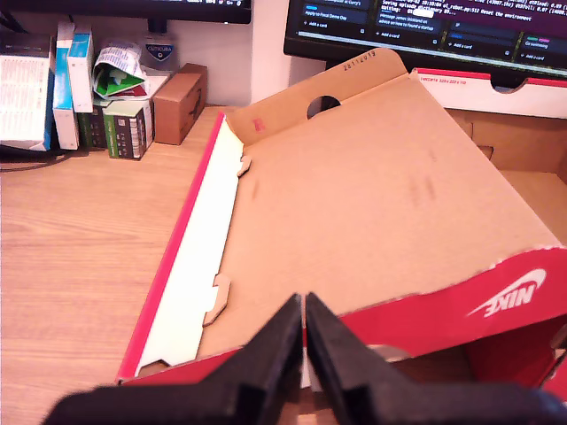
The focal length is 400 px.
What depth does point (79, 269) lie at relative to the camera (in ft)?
0.982

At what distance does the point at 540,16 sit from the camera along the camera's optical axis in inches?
16.48

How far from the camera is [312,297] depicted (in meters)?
0.126

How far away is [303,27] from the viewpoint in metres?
0.455

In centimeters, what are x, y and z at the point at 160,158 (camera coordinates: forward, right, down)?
(45.2, -15.0, -7.0)

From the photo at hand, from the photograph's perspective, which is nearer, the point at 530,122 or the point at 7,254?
the point at 7,254

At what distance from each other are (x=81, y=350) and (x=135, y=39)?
0.431 metres

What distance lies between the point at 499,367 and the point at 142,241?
27.3 cm

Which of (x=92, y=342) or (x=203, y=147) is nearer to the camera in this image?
(x=92, y=342)

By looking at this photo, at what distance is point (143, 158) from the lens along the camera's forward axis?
449 millimetres

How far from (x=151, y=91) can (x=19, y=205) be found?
0.191 m

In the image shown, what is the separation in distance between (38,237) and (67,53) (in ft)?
0.624

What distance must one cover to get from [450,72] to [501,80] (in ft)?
0.220

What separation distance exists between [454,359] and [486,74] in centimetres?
31.7

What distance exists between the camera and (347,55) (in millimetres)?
465

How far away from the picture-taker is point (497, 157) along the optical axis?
1.544 ft

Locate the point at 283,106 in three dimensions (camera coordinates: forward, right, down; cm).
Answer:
(41.6, -1.1, -11.9)

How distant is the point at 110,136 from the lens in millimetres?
425

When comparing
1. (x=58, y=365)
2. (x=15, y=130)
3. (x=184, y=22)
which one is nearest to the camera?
(x=58, y=365)

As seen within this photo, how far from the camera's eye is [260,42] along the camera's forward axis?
55.2 cm

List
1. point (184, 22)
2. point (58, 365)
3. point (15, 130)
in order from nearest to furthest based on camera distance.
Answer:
point (58, 365) < point (15, 130) < point (184, 22)

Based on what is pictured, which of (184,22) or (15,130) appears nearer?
(15,130)

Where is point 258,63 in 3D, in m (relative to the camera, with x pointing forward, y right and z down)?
(0.570, -0.050, -0.224)
